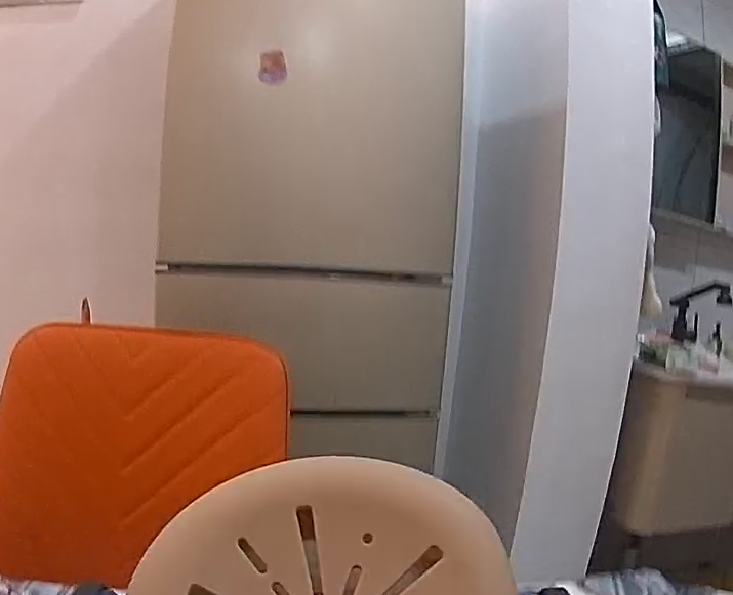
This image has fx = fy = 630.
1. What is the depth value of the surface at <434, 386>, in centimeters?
114 centimeters from the camera.
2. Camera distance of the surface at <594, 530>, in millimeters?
Its depth is about 1353 millimeters.
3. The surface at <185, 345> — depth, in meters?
About 0.64 meters.
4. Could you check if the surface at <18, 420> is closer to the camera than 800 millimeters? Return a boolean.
true
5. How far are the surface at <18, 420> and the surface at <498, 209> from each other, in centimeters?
Around 121 centimeters.
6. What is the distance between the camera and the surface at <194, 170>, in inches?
Roughly 40 inches from the viewpoint.
